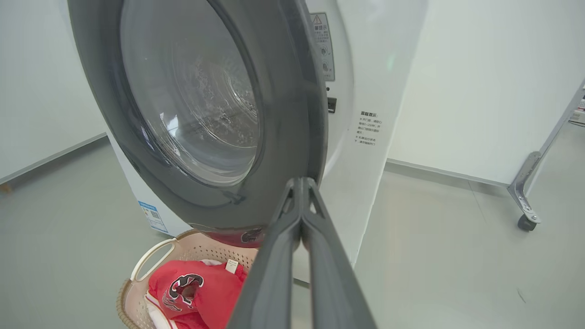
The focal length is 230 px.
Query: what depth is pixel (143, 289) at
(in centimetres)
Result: 39.7
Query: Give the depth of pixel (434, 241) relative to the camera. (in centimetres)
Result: 66.0
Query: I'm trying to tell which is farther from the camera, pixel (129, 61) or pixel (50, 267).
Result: pixel (50, 267)
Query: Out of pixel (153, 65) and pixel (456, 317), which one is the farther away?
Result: pixel (456, 317)
